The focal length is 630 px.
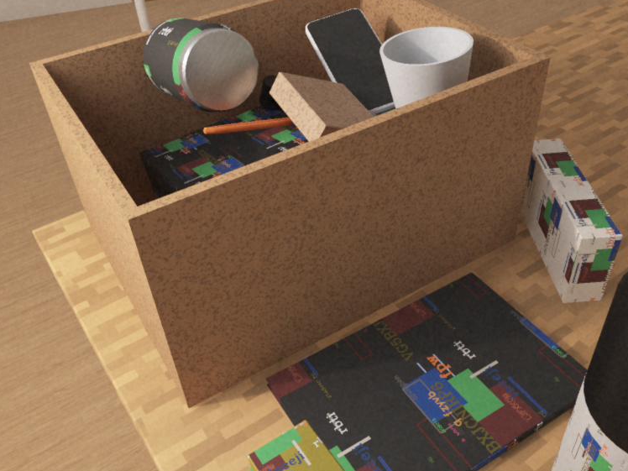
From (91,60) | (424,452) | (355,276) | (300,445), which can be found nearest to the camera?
(300,445)

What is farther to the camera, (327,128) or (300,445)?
(327,128)

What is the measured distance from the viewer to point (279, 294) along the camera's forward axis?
0.554 m

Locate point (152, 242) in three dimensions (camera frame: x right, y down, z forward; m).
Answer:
(-0.114, 0.005, 0.450)

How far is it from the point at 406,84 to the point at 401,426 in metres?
0.304

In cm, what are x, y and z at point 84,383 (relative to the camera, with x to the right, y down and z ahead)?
(-52.3, 33.7, 145.0)

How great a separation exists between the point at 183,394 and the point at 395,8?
0.481 meters

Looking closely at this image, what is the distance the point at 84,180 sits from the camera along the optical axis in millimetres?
599

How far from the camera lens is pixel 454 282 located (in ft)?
2.158

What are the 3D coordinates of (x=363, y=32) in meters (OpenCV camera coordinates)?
(0.055, -0.225, 0.700)

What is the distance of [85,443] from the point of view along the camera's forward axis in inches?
52.44

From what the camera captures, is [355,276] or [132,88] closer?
[355,276]

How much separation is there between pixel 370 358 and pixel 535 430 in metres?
0.153

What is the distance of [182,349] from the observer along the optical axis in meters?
0.526

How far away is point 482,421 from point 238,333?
0.723 feet

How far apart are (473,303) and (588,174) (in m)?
0.292

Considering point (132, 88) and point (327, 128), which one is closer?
point (327, 128)

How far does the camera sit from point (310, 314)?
592 mm

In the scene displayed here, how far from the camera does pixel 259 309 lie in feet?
1.806

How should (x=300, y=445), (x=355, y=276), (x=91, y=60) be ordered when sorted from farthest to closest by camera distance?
1. (x=91, y=60)
2. (x=355, y=276)
3. (x=300, y=445)

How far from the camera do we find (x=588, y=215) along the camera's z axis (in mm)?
607

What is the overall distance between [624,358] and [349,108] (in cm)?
35.6

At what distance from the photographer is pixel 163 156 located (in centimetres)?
68.6
